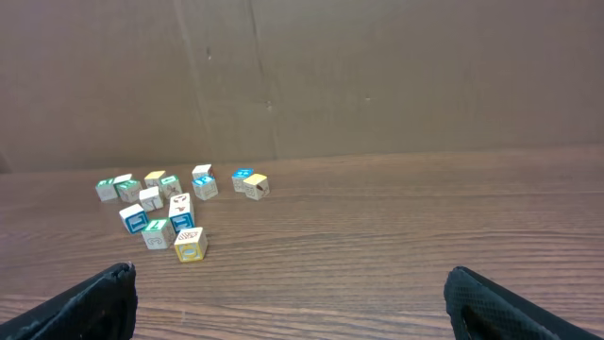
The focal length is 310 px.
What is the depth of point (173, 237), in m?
0.43
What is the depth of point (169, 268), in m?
0.38
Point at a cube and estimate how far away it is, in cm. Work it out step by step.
Position in the image: (158, 232)
Endpoints: (158, 219), (158, 248)
Apparent span = 248 - 219 = 29 px
Physical span ~ 4.0 cm
Distance from the camera = focal length * physical span / apparent span = 310 * 4.0 / 29 = 42.8 cm
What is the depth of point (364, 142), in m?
0.61
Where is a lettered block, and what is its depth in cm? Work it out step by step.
Position in the image: (204, 184)
Endpoints: (201, 176), (209, 199)
Apparent span = sqrt((209 - 201)**2 + (199 - 176)**2) = 24 px
Physical span ~ 4.1 cm
Distance from the camera = focal length * physical span / apparent span = 310 * 4.1 / 24 = 53.0 cm
